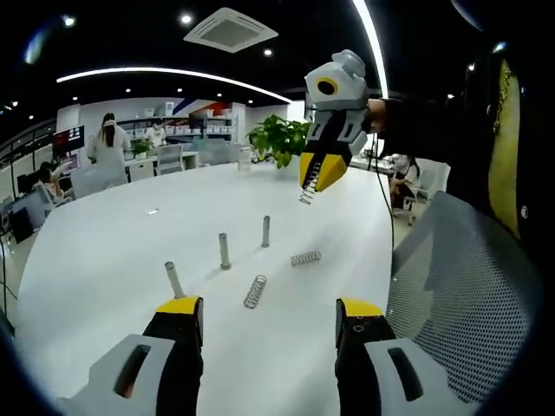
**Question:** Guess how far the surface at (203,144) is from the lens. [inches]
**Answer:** About 100.4 in.

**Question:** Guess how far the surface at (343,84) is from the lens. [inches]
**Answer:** About 6.7 in.

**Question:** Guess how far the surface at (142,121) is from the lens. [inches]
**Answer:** About 142.6 in.

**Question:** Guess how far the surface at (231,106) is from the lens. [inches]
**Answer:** About 224.5 in.

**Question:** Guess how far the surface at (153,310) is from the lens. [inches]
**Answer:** About 6.7 in.

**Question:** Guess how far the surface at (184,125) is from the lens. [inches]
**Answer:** About 172.1 in.

